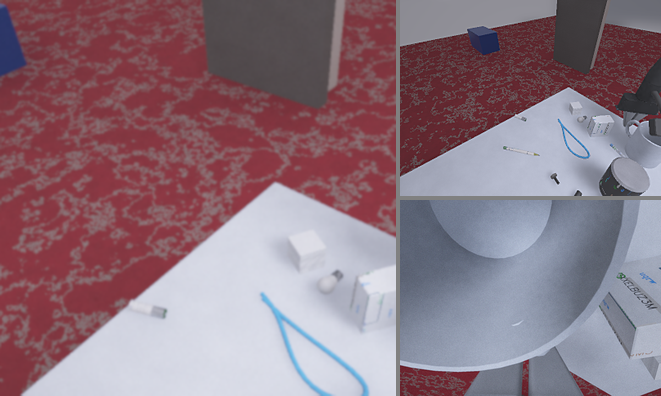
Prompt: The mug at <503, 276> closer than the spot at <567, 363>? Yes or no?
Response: yes

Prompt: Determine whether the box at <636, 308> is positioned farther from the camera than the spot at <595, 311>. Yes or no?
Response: no

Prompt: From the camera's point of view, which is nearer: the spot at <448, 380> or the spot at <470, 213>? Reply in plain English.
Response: It's the spot at <470, 213>.

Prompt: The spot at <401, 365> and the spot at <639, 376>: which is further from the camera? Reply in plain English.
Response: The spot at <401, 365>, it's more distant.

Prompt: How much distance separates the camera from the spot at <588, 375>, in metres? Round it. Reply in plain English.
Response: Its depth is about 0.27 m.

